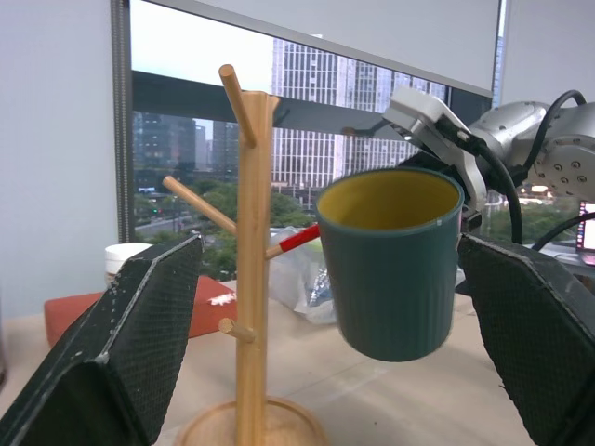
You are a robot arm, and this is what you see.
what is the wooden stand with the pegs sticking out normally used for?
it's normally used for hanging cups or mugs on its pegs.
Checking: how far is the point at <390, 265> from point <544, 385>?
129 mm.
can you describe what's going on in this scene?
two dark gripper fingers are on either side of a green cup with a yellow inside, next to a wooden stand with pegs on a light table. a robot arm with black cables is on the right, and there's a red box and a clear plastic bag further back. large windows behind look out on trees and tall buildings.
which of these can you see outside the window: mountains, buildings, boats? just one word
buildings
